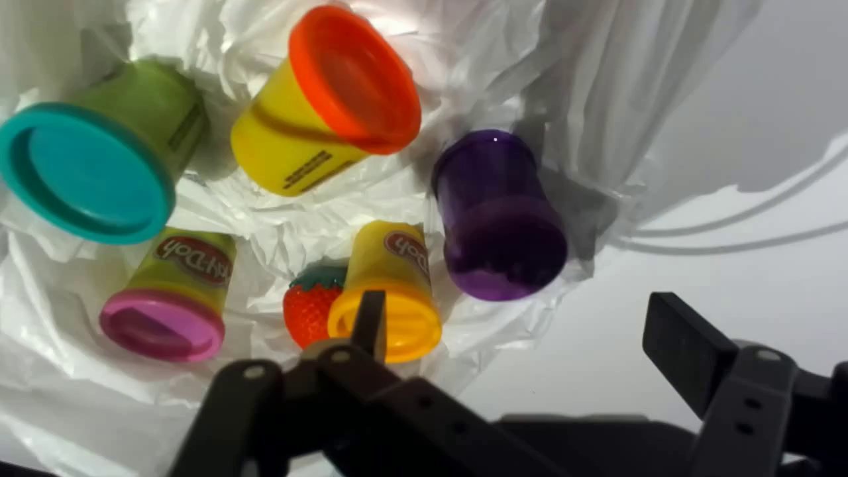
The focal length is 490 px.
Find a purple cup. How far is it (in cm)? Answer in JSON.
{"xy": [497, 212], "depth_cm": 16.3}
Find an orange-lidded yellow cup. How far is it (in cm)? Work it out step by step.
Location: (291, 133)
Endpoints: (284, 196), (382, 37)
Apparent size = sqrt((382 - 284)**2 + (196 - 37)**2) = 187 px
Real size ~ 6.4 cm
Depth = focal length * real size / apparent size = 490 * 6.4 / 187 = 16.8 cm
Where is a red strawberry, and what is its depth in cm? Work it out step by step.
Location: (309, 315)
Endpoints: (297, 345), (322, 262)
Apparent size = sqrt((322 - 297)**2 + (345 - 262)**2) = 87 px
Real size ~ 4.2 cm
Depth = focal length * real size / apparent size = 490 * 4.2 / 87 = 23.7 cm
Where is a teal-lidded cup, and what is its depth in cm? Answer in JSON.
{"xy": [93, 176], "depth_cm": 15.2}
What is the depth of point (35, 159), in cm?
14.9
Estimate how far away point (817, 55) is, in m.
0.182
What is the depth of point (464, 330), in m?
0.250
